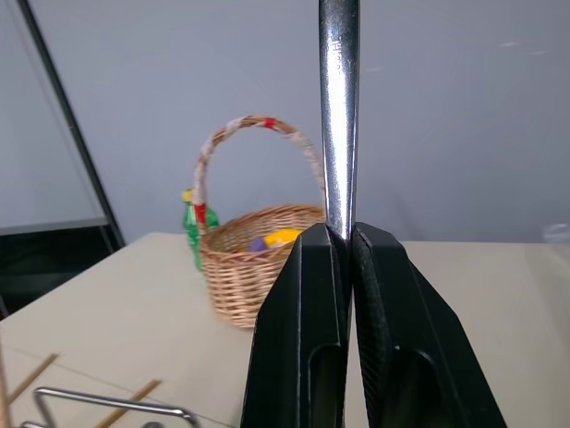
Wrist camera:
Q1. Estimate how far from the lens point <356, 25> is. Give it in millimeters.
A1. 91 millimeters

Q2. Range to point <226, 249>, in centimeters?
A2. 55.5 centimeters

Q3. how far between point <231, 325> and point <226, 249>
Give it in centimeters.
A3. 11.5 centimeters

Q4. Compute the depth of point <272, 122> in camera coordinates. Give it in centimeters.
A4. 51.7 centimeters

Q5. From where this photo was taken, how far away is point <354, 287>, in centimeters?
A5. 8.6 centimeters

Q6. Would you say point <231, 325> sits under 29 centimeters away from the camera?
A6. no

